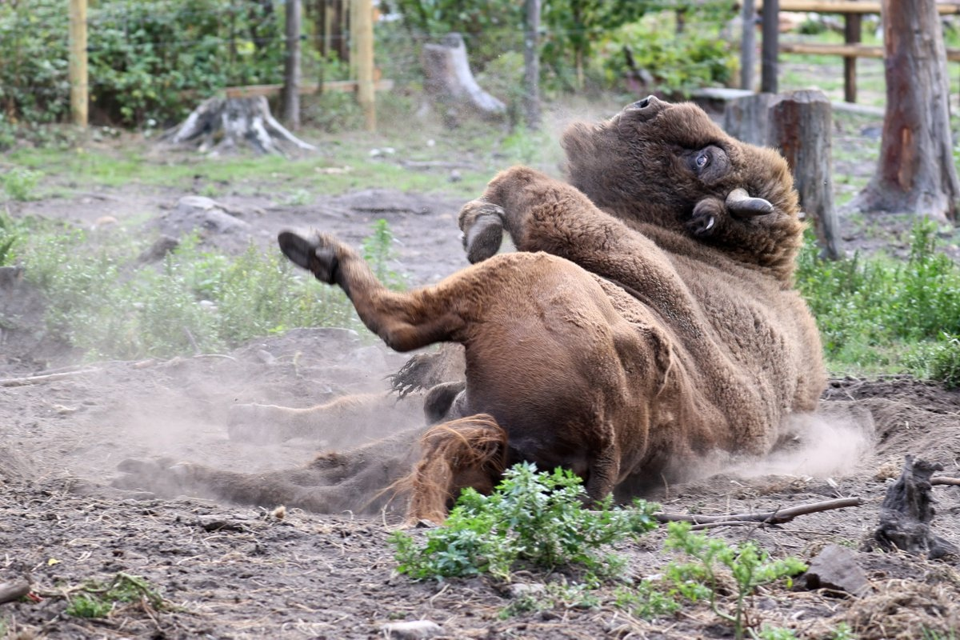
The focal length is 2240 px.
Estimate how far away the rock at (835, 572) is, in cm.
604.3
